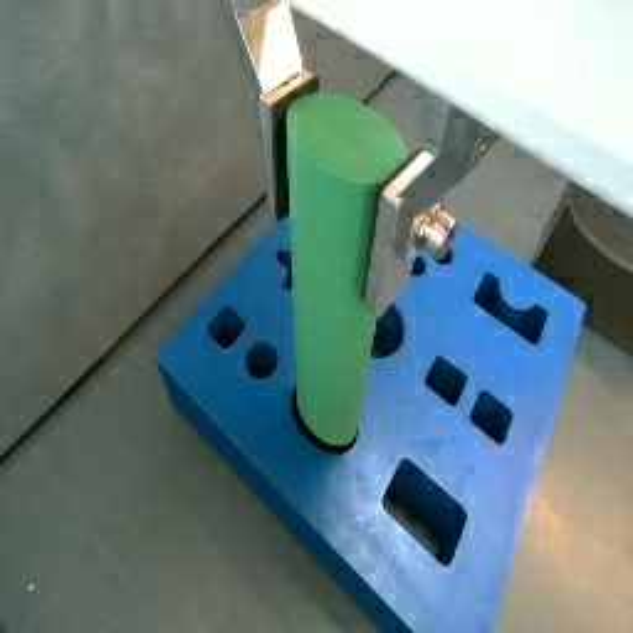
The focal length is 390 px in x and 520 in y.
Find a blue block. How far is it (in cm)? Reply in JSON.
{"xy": [421, 522], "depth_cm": 26.4}
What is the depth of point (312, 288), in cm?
15.0
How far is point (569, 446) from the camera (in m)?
0.296
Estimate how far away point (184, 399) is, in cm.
26.4
